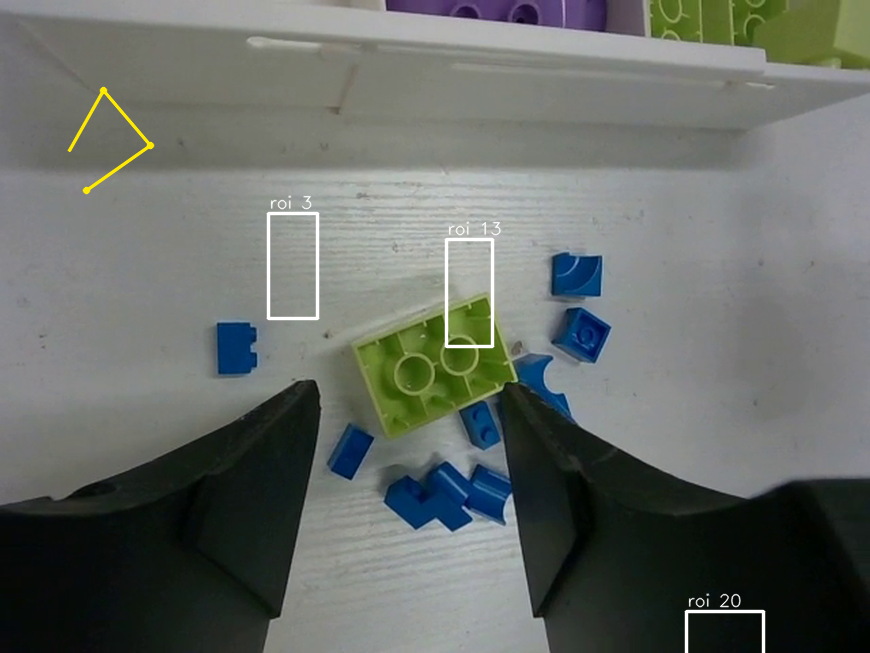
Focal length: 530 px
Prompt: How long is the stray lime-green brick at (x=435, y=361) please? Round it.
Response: 5 cm

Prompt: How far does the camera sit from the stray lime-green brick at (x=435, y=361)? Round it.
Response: 17 cm

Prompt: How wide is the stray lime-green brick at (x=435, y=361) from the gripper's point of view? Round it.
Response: 3 cm

